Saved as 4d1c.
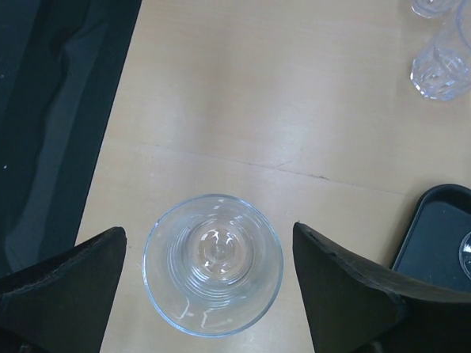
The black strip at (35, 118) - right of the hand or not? no
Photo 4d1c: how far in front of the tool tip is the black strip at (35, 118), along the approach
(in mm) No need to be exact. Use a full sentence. Moving straight along its axis, the tool tip reaches the level of the black strip at (35, 118) after 227 mm.
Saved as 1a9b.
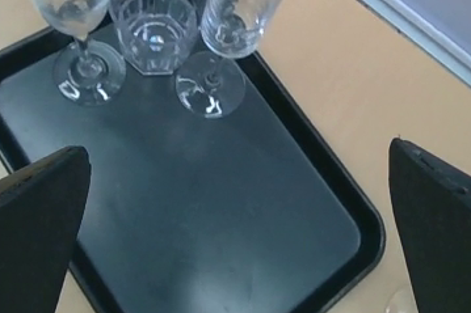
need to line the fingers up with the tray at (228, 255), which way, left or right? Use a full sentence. To center on the tray at (228, 255), the arm must translate left.
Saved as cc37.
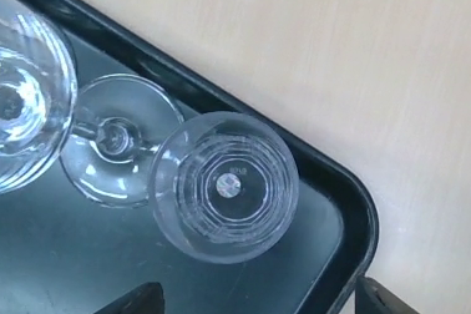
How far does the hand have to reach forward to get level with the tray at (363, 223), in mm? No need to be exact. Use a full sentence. The gripper's remaining advance to be level with the tray at (363, 223) is 87 mm.
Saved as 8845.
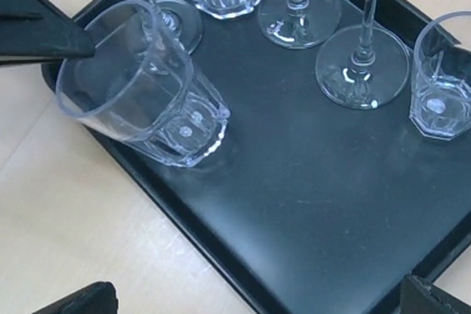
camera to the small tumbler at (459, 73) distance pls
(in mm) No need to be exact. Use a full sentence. The distance from the camera to the small tumbler at (459, 73) is 349 mm.
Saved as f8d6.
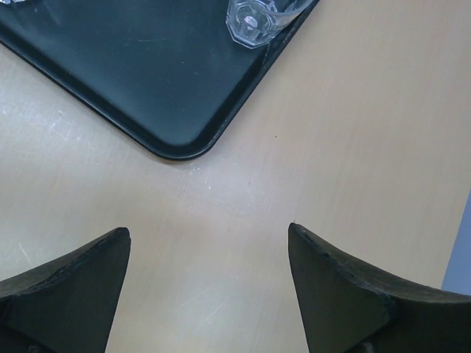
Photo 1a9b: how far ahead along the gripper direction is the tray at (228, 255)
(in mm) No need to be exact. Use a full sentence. The gripper's remaining advance to be level with the tray at (228, 255) is 96 mm.
